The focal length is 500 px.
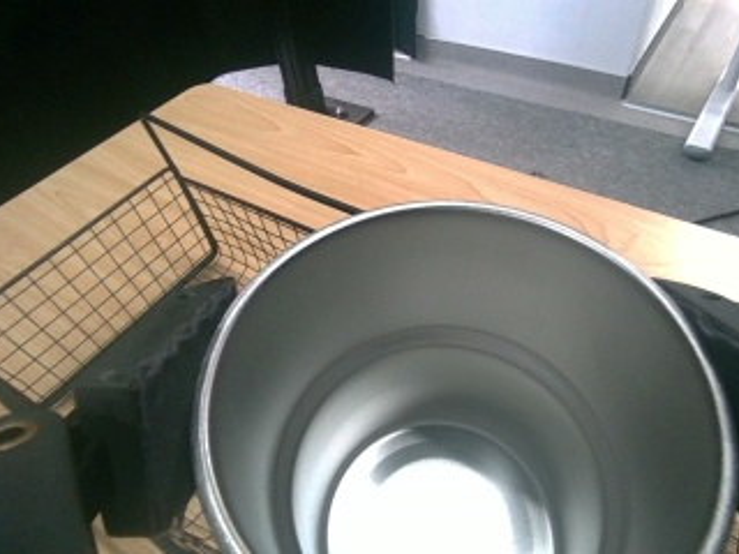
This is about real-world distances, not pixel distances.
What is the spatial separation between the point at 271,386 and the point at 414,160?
0.376m

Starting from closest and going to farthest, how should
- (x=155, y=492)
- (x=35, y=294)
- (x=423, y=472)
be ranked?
(x=155, y=492), (x=423, y=472), (x=35, y=294)

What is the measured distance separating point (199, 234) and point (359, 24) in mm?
1147

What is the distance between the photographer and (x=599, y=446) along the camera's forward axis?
86 millimetres

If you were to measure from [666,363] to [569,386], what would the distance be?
22 mm

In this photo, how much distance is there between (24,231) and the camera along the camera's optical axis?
42.5cm

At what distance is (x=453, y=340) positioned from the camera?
0.330ft

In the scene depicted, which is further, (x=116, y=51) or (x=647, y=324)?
(x=116, y=51)

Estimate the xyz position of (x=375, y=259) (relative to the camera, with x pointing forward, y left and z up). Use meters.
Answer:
(0.089, -0.001, 0.003)

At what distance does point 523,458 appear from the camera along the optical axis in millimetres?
103

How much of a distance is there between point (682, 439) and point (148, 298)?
34.8 cm

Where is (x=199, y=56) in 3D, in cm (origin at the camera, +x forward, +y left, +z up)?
(131.3, 43.6, 56.9)

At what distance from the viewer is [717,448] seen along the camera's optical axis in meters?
0.061

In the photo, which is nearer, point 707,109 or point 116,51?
point 116,51

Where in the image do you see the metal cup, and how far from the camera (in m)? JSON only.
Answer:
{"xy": [460, 382], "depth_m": 0.106}

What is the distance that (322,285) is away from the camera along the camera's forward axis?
0.086m

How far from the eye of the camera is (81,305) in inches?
14.13

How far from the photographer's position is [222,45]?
1.350m
